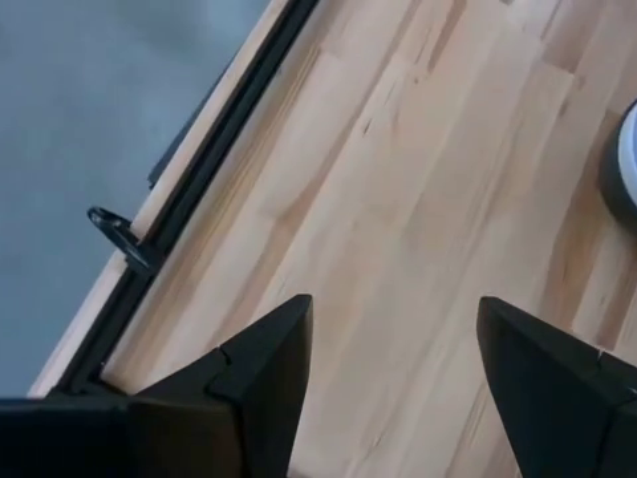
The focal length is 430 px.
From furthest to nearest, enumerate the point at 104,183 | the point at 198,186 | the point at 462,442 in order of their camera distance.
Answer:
the point at 104,183, the point at 198,186, the point at 462,442

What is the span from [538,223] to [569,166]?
7.0cm

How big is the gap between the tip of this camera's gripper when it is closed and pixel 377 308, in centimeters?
29.1

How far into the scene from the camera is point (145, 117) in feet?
4.62

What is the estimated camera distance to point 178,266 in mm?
413

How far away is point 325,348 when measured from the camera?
0.39m

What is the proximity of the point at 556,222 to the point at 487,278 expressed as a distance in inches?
3.56

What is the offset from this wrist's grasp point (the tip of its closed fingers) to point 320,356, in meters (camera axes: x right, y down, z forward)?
(-0.019, 0.086, 0.281)

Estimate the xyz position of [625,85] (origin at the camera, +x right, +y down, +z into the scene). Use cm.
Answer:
(32.4, -16.3, 42.1)

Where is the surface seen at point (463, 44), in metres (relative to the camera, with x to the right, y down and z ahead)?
(0.154, -0.206, 0.441)

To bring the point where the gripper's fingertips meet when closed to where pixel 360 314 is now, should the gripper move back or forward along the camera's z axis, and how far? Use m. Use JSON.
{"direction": "forward", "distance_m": 0.285}

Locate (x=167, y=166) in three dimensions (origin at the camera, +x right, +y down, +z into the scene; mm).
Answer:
(-143, -69, 429)

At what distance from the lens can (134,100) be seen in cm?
142.2

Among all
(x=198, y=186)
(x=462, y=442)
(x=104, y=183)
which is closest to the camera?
(x=462, y=442)

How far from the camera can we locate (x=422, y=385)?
0.38 metres

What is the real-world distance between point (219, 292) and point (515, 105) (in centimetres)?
34.8

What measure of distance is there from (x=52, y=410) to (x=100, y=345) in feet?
1.31

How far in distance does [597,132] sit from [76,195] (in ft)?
4.57

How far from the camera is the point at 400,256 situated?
40.1 centimetres

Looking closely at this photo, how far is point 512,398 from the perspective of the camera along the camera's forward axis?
8.2cm

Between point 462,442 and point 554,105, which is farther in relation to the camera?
point 554,105

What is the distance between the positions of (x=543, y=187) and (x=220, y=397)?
423 millimetres

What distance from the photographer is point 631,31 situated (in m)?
0.43

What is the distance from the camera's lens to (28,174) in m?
1.39

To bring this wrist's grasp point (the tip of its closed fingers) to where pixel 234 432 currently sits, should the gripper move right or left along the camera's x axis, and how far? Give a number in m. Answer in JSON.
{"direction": "left", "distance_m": 0.033}

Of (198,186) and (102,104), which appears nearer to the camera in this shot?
(198,186)

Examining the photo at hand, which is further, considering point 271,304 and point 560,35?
point 560,35
